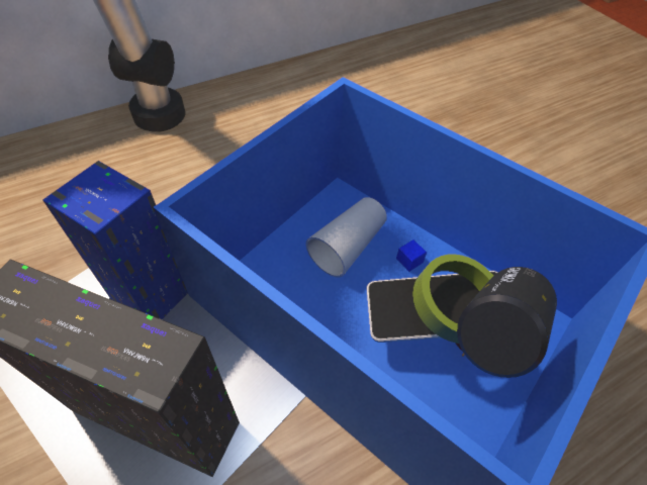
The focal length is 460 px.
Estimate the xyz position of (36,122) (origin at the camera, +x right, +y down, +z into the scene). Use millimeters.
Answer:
(-484, -202, 769)

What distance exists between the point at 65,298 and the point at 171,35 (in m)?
0.59

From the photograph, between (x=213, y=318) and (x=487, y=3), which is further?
(x=487, y=3)

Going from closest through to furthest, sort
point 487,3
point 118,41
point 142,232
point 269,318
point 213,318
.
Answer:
point 269,318, point 142,232, point 213,318, point 118,41, point 487,3

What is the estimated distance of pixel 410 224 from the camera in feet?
2.16

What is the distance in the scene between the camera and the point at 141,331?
1.057ft

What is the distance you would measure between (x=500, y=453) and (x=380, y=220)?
301 mm

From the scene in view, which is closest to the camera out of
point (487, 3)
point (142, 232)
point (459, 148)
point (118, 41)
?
point (142, 232)

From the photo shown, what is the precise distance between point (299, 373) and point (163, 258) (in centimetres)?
19.6

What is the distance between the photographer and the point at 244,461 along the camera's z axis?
46.6cm

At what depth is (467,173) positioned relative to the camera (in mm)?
540

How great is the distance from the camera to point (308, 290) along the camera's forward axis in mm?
588

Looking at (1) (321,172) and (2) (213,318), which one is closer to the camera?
(2) (213,318)

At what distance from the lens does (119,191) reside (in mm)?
433

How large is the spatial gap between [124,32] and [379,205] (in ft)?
1.42

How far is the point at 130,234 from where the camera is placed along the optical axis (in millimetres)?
442

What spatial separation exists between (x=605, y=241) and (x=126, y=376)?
469 millimetres

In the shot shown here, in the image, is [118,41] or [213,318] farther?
[118,41]

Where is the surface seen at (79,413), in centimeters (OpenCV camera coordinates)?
(-25.8, 18.1, 48.1)

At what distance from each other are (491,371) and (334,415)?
19.4 centimetres

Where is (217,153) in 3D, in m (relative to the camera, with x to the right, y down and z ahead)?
(-0.173, -0.147, 0.747)

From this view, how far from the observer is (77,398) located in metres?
0.39

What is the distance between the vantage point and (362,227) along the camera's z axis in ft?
1.91
